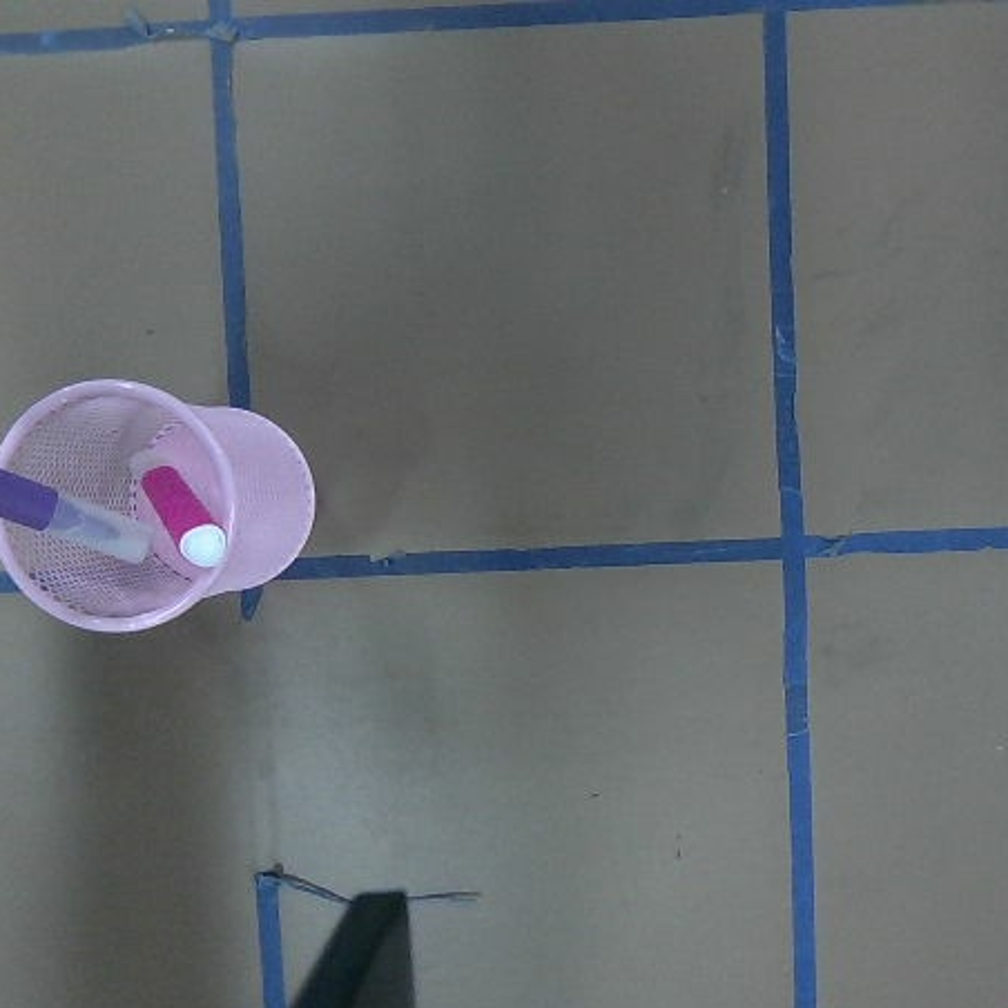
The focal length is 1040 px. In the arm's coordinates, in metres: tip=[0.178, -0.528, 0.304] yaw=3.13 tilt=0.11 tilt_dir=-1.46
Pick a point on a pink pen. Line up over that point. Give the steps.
Pink pen: pixel (199, 536)
Spot straight below the gripper: (682, 663)
Error right in the image ≈ -0.165 m
Error up in the image ≈ 0.062 m
Image right, in the arm's axes = (cos(yaw), sin(yaw)) = (cos(3.13), sin(3.13)) = (-1.000, 0.012)
Image up, in the arm's axes = (-sin(yaw), cos(yaw)) = (-0.012, -1.000)
Move = error right × image right + error up × image up = -0.165 × (-1.000, 0.012) + 0.062 × (-0.012, -1.000) = (0.164, -0.064) m
Goal = tip + move = (0.178, -0.528) + (0.164, -0.064) = (0.342, -0.592) m
Length of the move = √(0.164² + (-0.064)²) = 0.176 m
Lined up already (within 0.02 m)? 0.176 ≥ 0.02, so no
